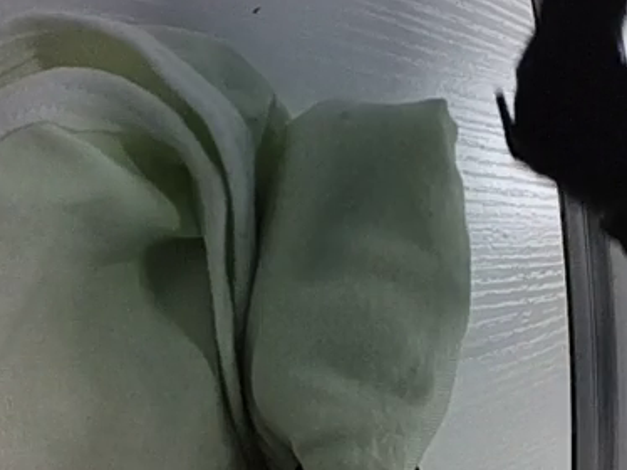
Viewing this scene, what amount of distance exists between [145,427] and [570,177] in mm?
77

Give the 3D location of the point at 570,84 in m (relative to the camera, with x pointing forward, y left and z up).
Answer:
(0.058, -0.029, 0.016)

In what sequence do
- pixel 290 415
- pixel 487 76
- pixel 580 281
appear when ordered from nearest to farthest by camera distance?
1. pixel 290 415
2. pixel 487 76
3. pixel 580 281

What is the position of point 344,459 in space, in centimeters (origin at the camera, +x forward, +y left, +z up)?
(7.6, -0.4, -3.1)

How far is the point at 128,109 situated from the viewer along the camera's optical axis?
9.2cm

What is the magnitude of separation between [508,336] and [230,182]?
0.097m

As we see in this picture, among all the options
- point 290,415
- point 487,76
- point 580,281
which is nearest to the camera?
point 290,415

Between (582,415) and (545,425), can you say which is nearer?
(545,425)

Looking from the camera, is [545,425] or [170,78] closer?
[170,78]

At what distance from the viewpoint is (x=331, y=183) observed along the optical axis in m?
0.090

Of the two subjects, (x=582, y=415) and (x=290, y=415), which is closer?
(x=290, y=415)

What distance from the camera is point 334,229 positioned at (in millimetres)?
88

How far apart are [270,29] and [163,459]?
0.088 metres

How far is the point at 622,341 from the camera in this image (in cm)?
18.2

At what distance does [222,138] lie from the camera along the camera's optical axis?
9.7 centimetres

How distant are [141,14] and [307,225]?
5.3 cm

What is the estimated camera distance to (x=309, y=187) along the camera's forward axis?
9.1 cm

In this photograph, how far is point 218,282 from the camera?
9.4cm

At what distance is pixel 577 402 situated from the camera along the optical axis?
0.617 feet

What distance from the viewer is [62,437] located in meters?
0.085

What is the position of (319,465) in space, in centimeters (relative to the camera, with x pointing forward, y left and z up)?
(7.6, 0.0, -3.2)

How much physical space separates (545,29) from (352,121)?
0.129 ft
